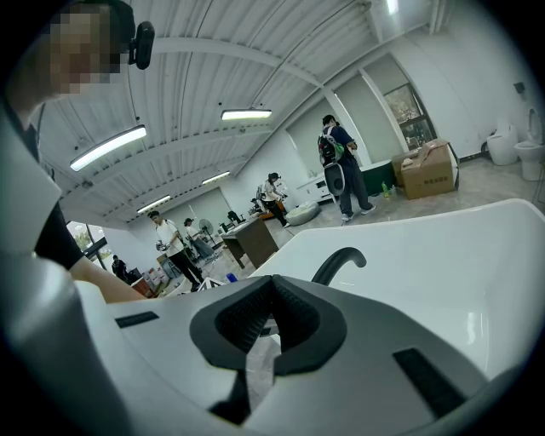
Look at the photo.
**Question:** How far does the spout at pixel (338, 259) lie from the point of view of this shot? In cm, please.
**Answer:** Approximately 18 centimeters.

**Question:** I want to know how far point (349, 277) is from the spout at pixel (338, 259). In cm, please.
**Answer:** Around 90 centimeters, point to point.

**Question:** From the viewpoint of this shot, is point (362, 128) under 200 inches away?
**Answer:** yep

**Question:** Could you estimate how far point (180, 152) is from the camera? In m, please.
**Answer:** It's about 2.47 meters away.

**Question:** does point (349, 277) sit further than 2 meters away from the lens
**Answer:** nope

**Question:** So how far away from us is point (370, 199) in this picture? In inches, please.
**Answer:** It's about 86 inches away.

